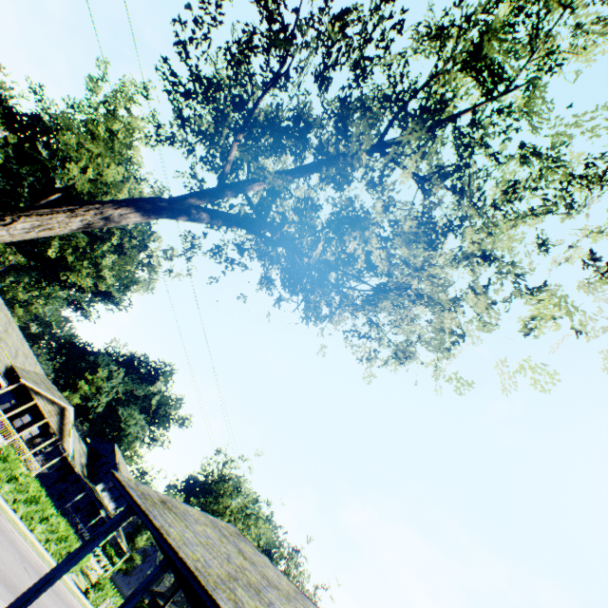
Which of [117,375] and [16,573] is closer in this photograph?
[16,573]

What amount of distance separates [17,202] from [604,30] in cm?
6390

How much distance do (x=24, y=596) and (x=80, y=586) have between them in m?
36.5

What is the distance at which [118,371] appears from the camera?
64.3 meters

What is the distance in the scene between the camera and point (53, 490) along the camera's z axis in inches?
1583

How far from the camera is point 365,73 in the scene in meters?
6.77

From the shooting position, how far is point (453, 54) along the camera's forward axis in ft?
26.4

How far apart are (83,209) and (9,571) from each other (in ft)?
69.2

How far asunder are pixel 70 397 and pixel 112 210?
64.2m

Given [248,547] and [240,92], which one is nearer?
[248,547]

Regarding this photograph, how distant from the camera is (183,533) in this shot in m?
6.63

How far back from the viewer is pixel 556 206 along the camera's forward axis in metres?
7.88

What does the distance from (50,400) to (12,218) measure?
36.6m

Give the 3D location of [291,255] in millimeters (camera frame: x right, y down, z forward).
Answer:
(-531, -2027, 12594)

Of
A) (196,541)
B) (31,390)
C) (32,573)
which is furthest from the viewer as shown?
(31,390)

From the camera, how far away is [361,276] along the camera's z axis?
1228 centimetres

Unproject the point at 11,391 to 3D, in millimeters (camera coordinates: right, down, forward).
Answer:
(-30750, 9250, 32000)

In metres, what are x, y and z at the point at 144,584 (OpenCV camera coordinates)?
(-4.03, 7.11, 7.70)

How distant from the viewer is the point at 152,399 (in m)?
70.6

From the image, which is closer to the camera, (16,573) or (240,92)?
(240,92)

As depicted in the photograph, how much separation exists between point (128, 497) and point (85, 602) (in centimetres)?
3373

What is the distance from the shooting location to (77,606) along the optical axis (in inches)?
942

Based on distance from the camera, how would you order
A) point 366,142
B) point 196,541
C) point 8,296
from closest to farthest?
point 366,142, point 196,541, point 8,296
